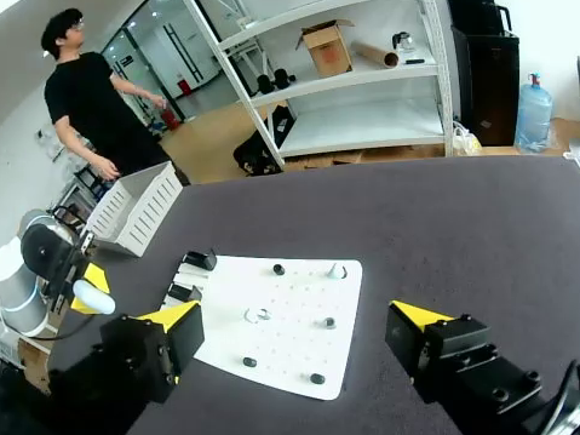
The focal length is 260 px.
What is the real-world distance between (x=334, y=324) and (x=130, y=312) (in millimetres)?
391

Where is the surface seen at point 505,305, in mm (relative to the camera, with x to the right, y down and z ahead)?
(217, 91, 179)

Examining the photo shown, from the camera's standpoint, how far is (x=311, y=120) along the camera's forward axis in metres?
1.854

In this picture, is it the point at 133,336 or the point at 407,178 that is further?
the point at 407,178

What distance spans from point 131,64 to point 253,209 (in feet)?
15.557

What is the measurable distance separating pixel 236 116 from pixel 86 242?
3.098 m

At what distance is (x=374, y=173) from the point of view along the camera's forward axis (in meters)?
0.377

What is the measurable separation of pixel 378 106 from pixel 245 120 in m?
1.707

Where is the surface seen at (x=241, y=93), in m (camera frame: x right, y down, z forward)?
(-0.301, -0.749, 1.412)

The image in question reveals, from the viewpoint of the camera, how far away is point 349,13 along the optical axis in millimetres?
1156

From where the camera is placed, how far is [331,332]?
9.65 inches

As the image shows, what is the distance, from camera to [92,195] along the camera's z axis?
316.0 centimetres

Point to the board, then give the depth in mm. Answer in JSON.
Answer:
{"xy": [293, 299], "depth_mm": 288}

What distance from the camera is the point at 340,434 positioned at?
6.80 inches

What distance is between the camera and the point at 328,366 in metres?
0.222

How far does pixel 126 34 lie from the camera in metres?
2.914

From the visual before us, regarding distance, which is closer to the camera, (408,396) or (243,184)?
(408,396)

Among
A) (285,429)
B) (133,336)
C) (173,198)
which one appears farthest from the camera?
(173,198)
